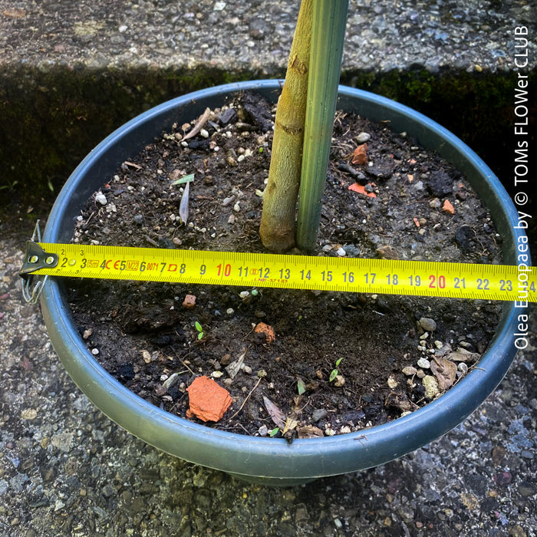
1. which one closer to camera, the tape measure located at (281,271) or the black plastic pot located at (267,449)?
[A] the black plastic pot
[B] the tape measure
A
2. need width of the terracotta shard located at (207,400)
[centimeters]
2.0 cm
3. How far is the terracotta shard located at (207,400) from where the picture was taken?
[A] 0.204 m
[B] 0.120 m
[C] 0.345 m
C
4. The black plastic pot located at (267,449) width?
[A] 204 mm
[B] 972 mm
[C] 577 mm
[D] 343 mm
A
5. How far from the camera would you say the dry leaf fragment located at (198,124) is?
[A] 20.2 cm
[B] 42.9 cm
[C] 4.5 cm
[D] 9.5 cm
B
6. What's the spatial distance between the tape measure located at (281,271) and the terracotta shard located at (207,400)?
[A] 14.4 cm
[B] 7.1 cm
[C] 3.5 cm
B
